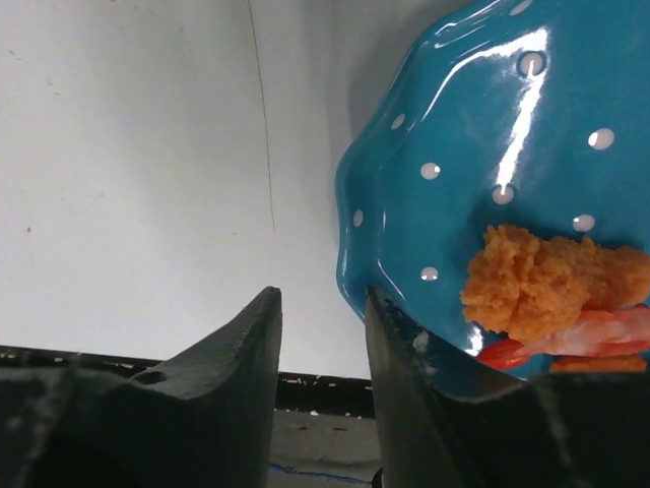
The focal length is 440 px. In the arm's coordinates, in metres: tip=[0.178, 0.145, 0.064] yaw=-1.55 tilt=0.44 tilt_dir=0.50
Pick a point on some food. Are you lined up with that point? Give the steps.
Food: at (540, 280)
Where the gripper would land: (342, 244)
Offset right in the image ≈ 0.071 m
Offset up in the image ≈ 0.008 m, ignoring height (the point only appears below the landing spot because of the viewpoint)
Image right, in the arm's axes = (cos(yaw), sin(yaw)) = (cos(-1.55), sin(-1.55)) = (0.021, -1.000)
Image up, in the arm's axes = (-sin(yaw), cos(yaw)) = (1.000, 0.021)
Move = offset right * image right + offset up * image up = 0.071 * (0.021, -1.000) + 0.008 * (1.000, 0.021) = (0.009, -0.071) m
Target = tip + move = (0.178, 0.145) + (0.009, -0.071) = (0.187, 0.074) m
Length of the move = sqrt(0.009^2 + (-0.071)^2) = 0.072 m
Lined up (within 0.02 m)? 0.072 >= 0.02, so no
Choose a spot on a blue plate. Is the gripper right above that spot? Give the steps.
Blue plate: at (559, 126)
Where the gripper would land: (342, 244)
Offset right in the image ≈ 0.074 m
Offset up in the image ≈ 0.050 m
Image right, in the arm's axes = (cos(yaw), sin(yaw)) = (cos(-1.55), sin(-1.55)) = (0.021, -1.000)
Image up, in the arm's axes = (-sin(yaw), cos(yaw)) = (1.000, 0.021)
Move = offset right * image right + offset up * image up = 0.074 * (0.021, -1.000) + 0.050 * (1.000, 0.021) = (0.052, -0.073) m
Target = tip + move = (0.178, 0.145) + (0.052, -0.073) = (0.230, 0.072) m
Length of the move = sqrt(0.052^2 + (-0.073)^2) = 0.090 m
Lined up (within 0.02 m)? 0.090 >= 0.02, so no
